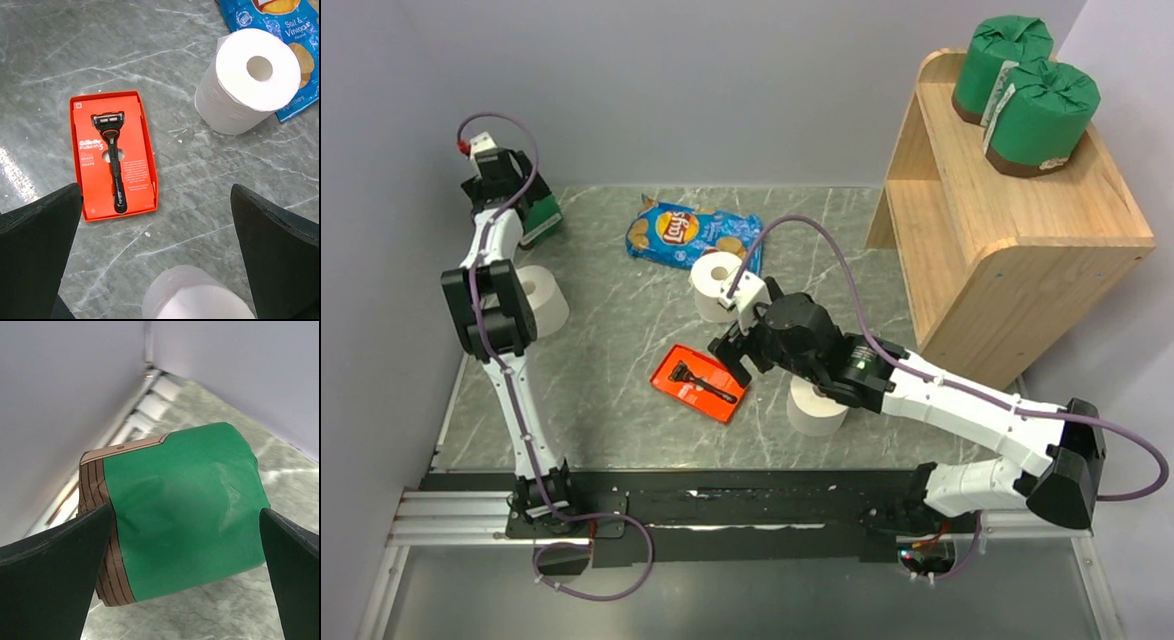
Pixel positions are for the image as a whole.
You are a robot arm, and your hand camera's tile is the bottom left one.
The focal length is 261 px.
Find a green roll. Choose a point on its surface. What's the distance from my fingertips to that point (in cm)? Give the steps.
Where the fingertips would meet: pixel (184, 513), depth ≈ 14.9 cm
Green roll: pixel (183, 533), depth ≈ 14.0 cm
Forward = object depth - fingertip depth = 14.0 - 14.9 = -0.9 cm
Right of the fingertips ≈ -0.1 cm
Down from the fingertips ≈ 1.0 cm
Distance = √(forward² + right² + down²) = √((-0.9)² + (-0.1)² + 1.0²) = 1.3 cm
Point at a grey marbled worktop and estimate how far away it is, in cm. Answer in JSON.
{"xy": [303, 486], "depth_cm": 28.7}
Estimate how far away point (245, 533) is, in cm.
14.7
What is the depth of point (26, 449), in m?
0.173
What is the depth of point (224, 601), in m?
0.247
